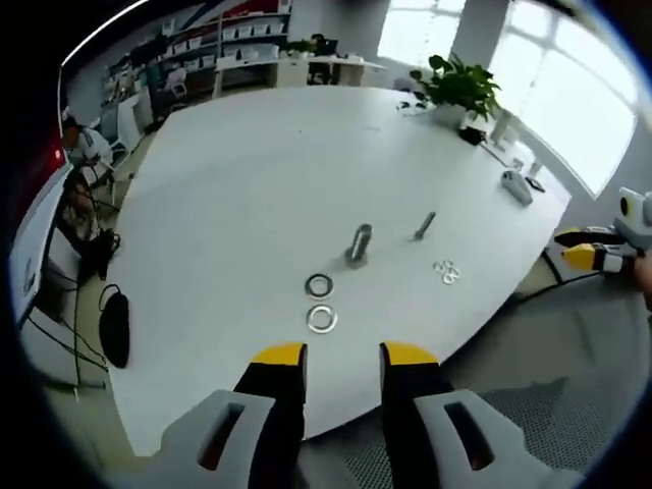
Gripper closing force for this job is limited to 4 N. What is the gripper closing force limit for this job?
4 N

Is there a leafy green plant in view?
Yes, there is.

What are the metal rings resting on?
The white table

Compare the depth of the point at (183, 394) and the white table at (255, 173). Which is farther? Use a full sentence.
Ranking the point at (183, 394) and the white table at (255, 173) by depth, the farther comes out as the white table at (255, 173).

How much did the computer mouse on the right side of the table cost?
The photo can't tell us what the mouse cost.

